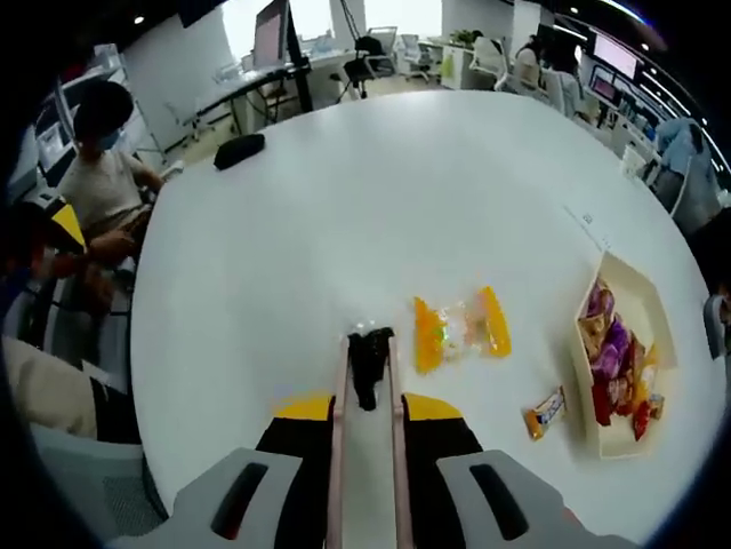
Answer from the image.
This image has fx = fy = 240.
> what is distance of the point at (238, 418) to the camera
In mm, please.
144 millimeters
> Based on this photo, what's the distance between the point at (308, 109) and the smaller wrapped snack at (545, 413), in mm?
905 millimeters
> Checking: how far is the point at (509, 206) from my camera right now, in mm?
232 millimeters
